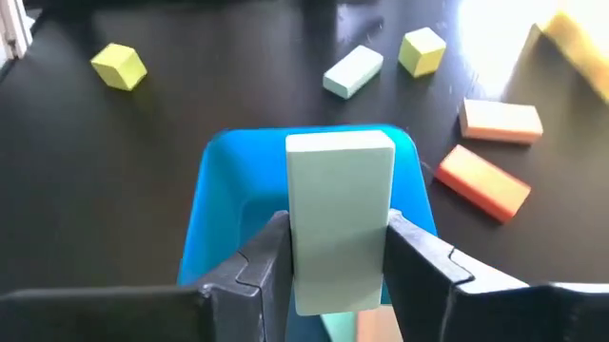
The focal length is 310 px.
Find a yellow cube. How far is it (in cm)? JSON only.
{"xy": [120, 66], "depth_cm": 29.4}
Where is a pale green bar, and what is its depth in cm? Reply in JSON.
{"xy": [340, 205], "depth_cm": 8.7}
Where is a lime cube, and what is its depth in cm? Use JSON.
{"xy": [422, 50], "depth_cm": 29.3}
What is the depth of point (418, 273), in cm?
7.3
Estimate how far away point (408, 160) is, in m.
0.184
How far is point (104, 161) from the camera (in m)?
0.267
